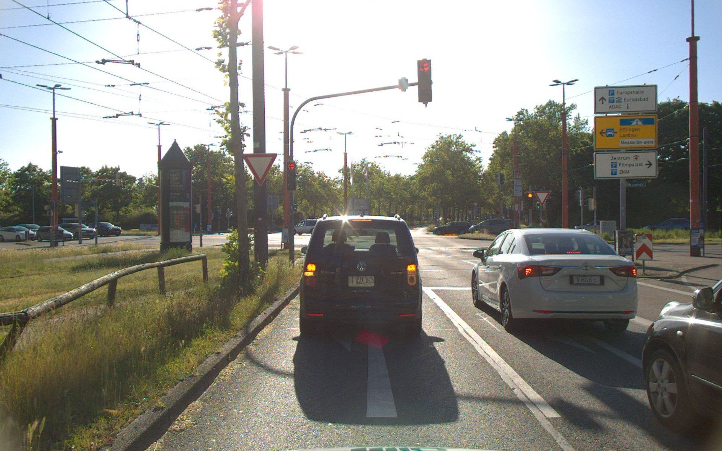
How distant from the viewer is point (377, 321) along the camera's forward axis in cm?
820

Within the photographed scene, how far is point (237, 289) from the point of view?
11.5 metres

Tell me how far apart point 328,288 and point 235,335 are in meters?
1.31

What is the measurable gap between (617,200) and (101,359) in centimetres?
7067

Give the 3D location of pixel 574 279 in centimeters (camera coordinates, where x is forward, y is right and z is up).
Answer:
(823, 282, -74)

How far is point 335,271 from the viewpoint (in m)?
8.00

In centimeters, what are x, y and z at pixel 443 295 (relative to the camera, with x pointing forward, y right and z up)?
(1298, 163, -151)

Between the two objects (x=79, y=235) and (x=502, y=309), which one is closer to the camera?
(x=502, y=309)

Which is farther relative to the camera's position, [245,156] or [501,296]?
[245,156]

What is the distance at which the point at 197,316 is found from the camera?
8245 millimetres

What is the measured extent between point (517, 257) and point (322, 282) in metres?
2.91

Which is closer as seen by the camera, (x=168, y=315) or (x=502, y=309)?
(x=168, y=315)

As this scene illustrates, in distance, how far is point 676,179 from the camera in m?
65.0

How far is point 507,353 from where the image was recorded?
732 centimetres

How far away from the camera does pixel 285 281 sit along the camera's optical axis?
13468mm

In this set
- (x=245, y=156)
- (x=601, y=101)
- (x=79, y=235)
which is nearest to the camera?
(x=245, y=156)

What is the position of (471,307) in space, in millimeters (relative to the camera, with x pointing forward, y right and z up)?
(11375, 1963, -1527)

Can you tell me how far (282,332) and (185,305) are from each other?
139 centimetres

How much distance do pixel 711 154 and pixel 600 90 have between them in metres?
46.6

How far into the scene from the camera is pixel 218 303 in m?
9.50

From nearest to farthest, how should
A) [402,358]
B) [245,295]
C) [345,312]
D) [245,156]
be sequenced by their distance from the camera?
[402,358] < [345,312] < [245,295] < [245,156]

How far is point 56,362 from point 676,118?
7062 centimetres

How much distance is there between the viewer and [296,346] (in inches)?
301
